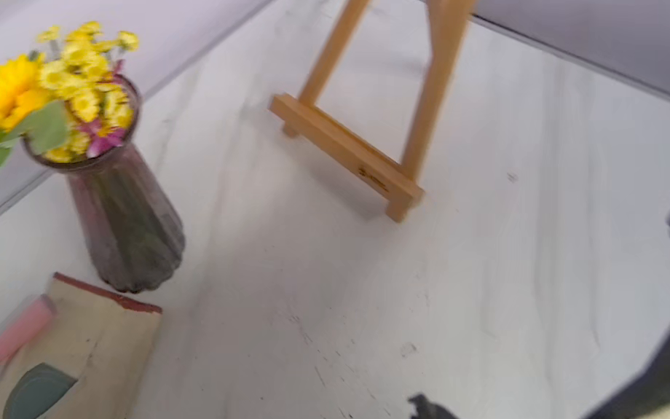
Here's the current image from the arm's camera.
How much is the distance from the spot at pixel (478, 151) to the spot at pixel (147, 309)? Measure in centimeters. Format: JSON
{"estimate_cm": 40.6}
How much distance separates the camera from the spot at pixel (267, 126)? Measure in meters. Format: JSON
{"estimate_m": 0.629}
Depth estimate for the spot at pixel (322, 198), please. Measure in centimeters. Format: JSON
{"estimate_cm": 57.9}
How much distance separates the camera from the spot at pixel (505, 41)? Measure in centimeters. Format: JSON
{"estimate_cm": 73.5}
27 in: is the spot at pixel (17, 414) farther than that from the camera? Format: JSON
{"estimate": false}
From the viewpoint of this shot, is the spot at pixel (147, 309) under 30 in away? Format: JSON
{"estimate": true}
